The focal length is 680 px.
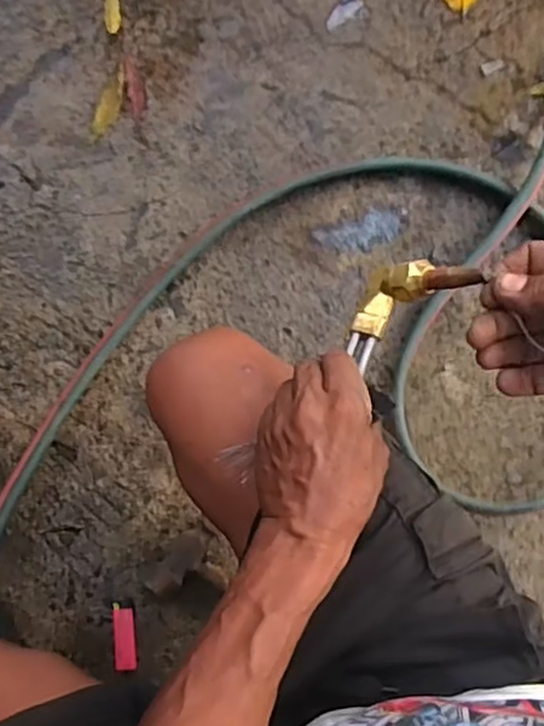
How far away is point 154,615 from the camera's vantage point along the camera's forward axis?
0.689m

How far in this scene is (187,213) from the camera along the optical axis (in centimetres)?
78.9

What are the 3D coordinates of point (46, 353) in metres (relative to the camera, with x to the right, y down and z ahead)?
(-0.256, -0.002, 0.747)

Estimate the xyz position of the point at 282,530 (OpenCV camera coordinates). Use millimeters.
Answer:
(4, 108, 408)

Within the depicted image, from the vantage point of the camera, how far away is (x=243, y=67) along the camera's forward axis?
0.830 m

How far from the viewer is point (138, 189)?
79.1 centimetres

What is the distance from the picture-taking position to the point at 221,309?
76.9cm

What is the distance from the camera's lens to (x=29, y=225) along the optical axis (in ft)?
2.551

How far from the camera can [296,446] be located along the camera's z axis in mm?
415

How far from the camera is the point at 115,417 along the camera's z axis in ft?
2.413

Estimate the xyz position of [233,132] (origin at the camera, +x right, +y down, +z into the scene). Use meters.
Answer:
(-0.051, -0.241, 0.816)

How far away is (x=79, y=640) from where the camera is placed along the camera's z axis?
0.676 metres
